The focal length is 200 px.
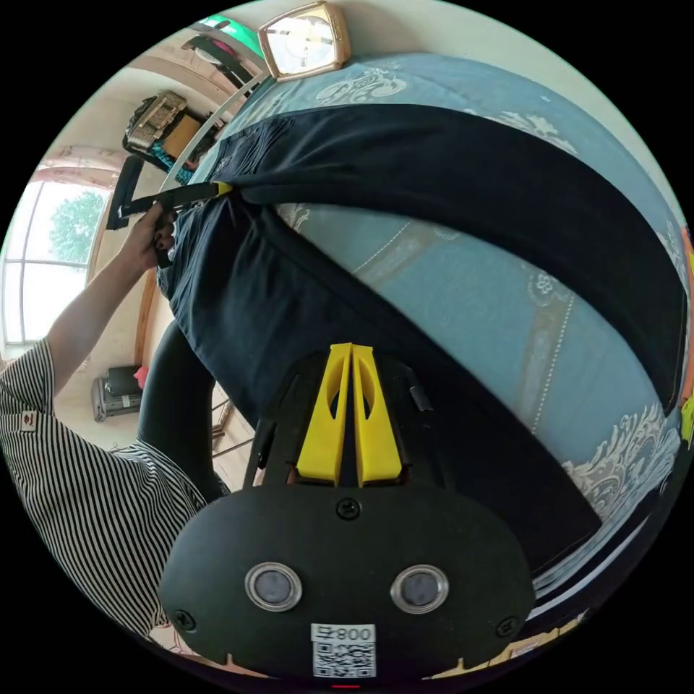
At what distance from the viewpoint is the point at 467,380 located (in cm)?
18.9

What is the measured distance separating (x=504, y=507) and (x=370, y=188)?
429mm

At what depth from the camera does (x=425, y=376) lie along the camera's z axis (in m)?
0.205

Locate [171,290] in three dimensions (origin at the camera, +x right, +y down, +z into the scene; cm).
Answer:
(-49.4, -17.5, 41.7)

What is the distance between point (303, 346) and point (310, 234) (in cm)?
15.9

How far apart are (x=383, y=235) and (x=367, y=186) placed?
73mm

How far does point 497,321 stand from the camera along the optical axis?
17.6cm

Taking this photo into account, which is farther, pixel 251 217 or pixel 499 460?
pixel 251 217

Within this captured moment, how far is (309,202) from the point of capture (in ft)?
0.841

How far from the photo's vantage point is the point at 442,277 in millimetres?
196

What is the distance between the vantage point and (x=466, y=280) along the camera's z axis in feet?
0.612

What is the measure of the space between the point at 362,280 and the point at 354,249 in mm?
43

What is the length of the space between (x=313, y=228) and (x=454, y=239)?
188 mm

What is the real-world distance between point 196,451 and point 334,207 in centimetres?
61.6

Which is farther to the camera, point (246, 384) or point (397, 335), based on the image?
point (246, 384)

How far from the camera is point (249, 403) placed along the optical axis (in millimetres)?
307

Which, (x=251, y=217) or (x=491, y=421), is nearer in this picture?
(x=491, y=421)

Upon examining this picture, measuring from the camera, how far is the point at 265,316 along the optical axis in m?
0.286

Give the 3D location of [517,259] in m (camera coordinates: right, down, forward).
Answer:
(0.183, -0.104, 0.163)

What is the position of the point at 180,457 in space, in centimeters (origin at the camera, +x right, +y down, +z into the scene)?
(-41.7, 25.3, 35.5)

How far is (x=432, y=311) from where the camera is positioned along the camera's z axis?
20.2 cm
